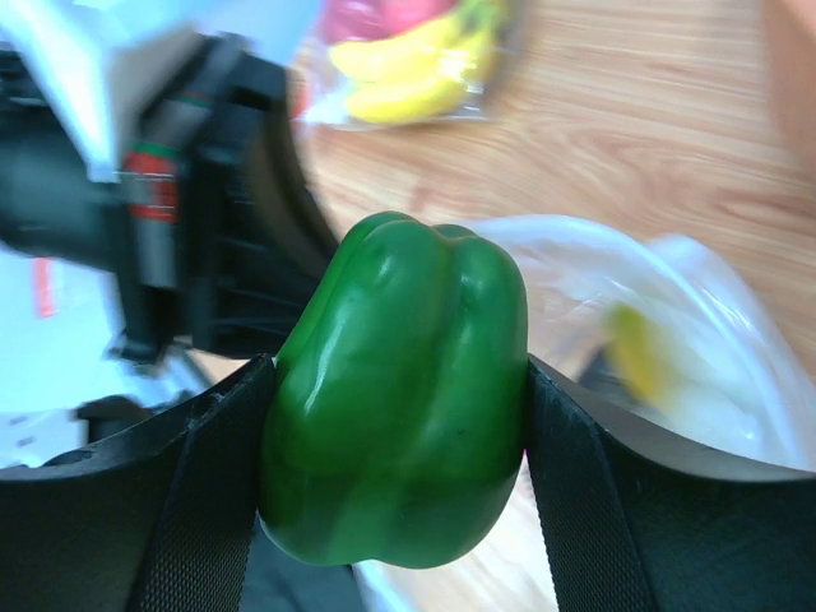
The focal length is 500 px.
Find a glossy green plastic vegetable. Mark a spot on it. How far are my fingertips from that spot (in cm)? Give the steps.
Where the fingertips would meet: pixel (398, 371), depth ≈ 14.9 cm
Glossy green plastic vegetable: pixel (392, 458), depth ≈ 11.1 cm
Ahead = object depth − fingertip depth = 11.1 − 14.9 = -3.8 cm
Right of the fingertips ≈ -0.1 cm
Down from the fingertips ≈ 1.5 cm
Distance = √(ahead² + right² + down²) = √((-3.8)² + (-0.1)² + 1.5²) = 4.1 cm
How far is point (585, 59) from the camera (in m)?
0.40
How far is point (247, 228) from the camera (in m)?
0.15
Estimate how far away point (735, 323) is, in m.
0.28
